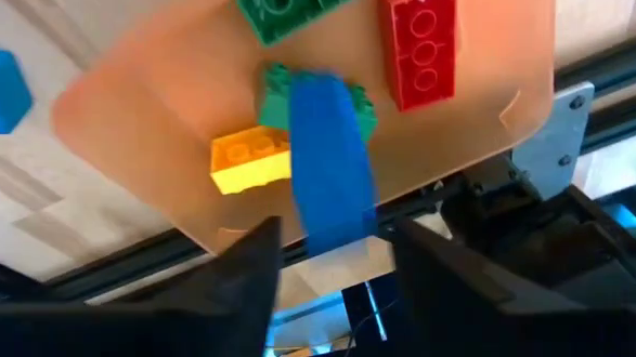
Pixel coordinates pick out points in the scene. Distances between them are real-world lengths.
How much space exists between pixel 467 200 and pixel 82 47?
0.228 metres

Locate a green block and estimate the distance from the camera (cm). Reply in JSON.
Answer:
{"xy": [293, 3], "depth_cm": 14.3}

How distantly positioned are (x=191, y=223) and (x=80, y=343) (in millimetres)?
157

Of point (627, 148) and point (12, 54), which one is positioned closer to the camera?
point (12, 54)

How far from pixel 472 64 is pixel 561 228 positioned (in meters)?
0.106

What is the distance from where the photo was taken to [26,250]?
0.259 meters

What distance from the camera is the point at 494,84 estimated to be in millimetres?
203

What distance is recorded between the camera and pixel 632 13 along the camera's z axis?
21.3 cm

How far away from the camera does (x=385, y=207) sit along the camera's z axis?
25.7cm

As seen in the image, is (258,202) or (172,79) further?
(258,202)

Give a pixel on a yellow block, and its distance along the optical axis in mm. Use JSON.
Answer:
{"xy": [249, 158], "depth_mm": 199}

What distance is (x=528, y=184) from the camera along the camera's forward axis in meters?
0.192

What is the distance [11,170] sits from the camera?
210mm

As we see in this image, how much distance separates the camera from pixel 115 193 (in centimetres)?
23.7

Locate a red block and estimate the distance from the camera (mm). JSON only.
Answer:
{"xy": [425, 41], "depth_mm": 168}

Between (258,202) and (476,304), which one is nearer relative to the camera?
(476,304)

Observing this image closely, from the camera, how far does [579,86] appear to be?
0.217m

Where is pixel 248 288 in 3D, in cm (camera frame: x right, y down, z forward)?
(-1.3, 2.0, 6.5)

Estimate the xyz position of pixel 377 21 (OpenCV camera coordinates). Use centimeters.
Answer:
(3.1, -8.3, 18.4)

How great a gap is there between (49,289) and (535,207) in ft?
1.194

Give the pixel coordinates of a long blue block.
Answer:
(331, 162)
